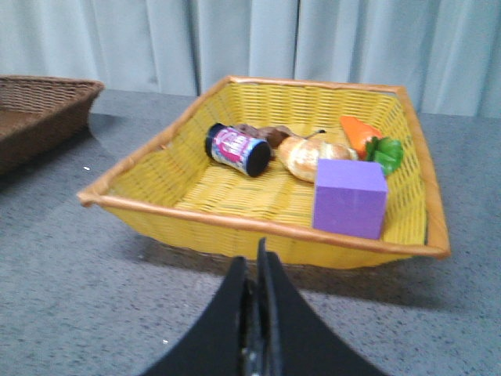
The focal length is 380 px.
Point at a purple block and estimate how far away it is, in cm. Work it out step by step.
Pixel: (350, 187)
Edge pixels: (314, 192), (385, 202)
Size in the image = sqrt((385 - 314)^2 + (202 - 192)^2) = 72 px
Actual size ≈ 6.0 cm
Depth = focal length * actual size / size in the image = 380 * 6.0 / 72 = 31.7 cm
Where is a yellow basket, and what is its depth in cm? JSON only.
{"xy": [180, 197], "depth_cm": 42.9}
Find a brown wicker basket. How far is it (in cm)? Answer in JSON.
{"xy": [42, 99], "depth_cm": 65.8}
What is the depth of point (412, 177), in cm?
38.2
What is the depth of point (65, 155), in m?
0.548
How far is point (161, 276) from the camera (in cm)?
33.9
